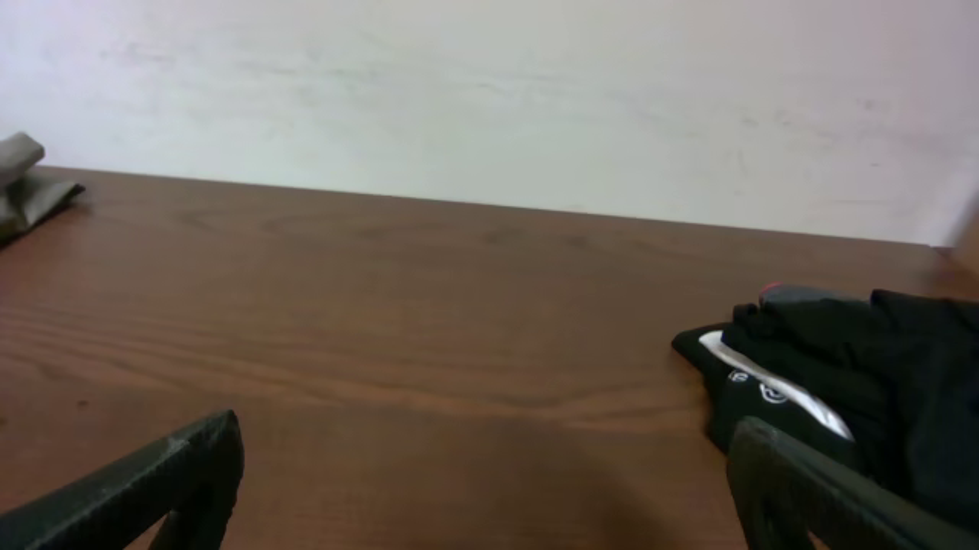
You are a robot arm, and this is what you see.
forward end effector travel left to the black garment at column 742, row 397 ... 18.2 centimeters.
sideways alignment to the black garment at column 742, row 397 ... 16.3 centimeters to the right.
